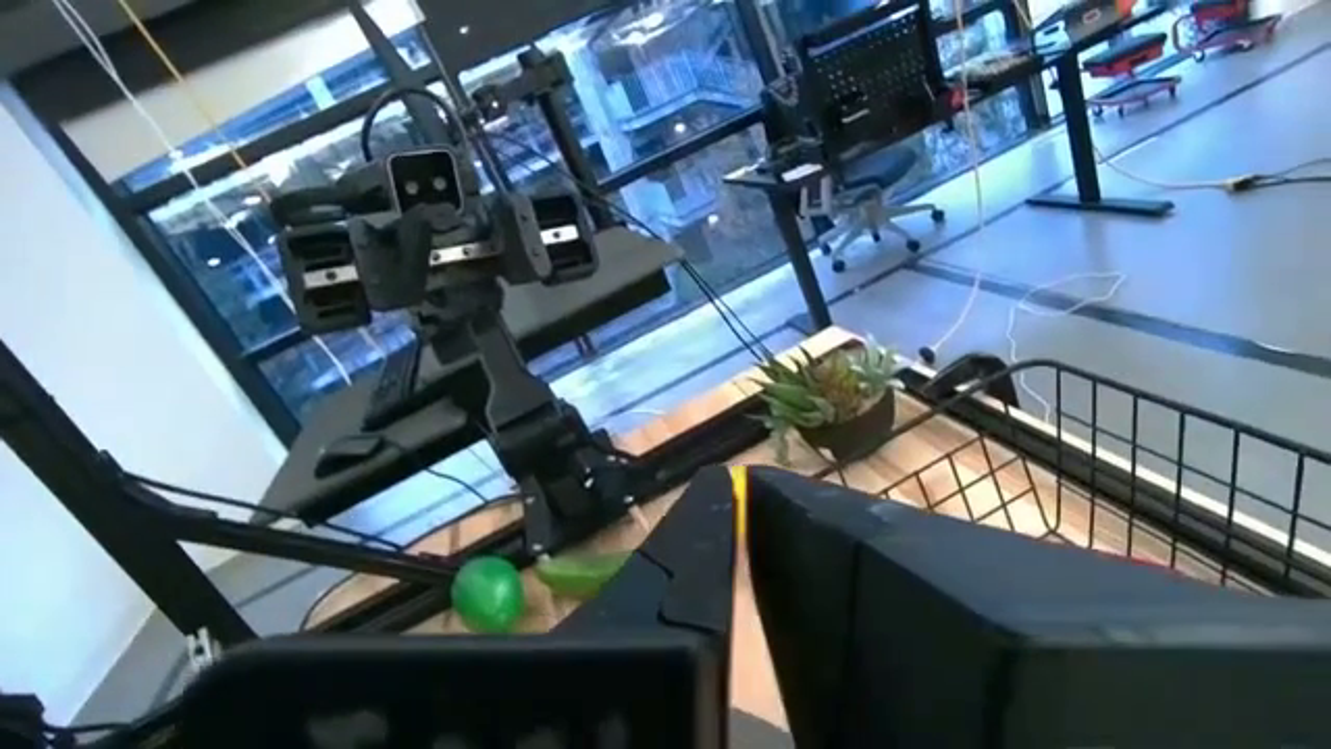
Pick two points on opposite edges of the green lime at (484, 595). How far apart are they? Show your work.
Actual size ~ 6.5 cm
Endpoints: (452, 595), (523, 595)
Apparent size = 523 - 452 = 71 px
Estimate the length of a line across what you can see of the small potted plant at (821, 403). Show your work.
Actual size ~ 11.6 cm
Endpoints: (767, 409), (893, 397)
Apparent size = sqrt((893 - 767)**2 + (409 - 397)**2) = 127 px
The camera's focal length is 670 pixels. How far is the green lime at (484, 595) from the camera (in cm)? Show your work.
Distance = focal length * actual size / apparent size = 670 * 6.5 / 71 = 61.3 cm
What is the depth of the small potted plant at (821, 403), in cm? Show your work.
Distance = focal length * actual size / apparent size = 670 * 11.6 / 127 = 61.2 cm
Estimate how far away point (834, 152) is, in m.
2.365
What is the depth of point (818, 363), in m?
0.634
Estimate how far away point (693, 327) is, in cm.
370.9
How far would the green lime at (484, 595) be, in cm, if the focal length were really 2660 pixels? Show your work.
Distance = focal length * actual size / apparent size = 2660 * 6.5 / 71 = 243.5 cm
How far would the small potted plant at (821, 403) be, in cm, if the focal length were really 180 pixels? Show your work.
Distance = focal length * actual size / apparent size = 180 * 11.6 / 127 = 16.4 cm
